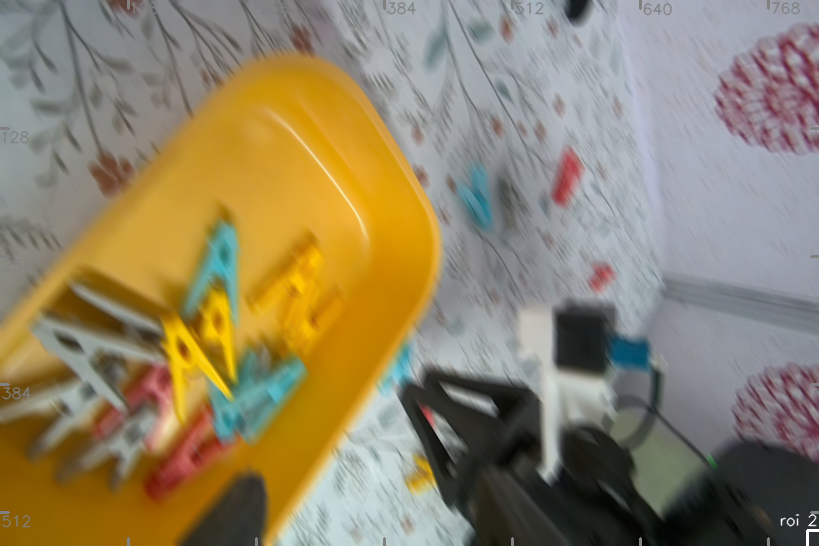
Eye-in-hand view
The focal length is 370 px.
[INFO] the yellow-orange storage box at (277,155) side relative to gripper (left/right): left
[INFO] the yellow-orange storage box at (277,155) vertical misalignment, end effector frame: 2 inches up
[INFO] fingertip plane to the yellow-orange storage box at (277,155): 7 inches
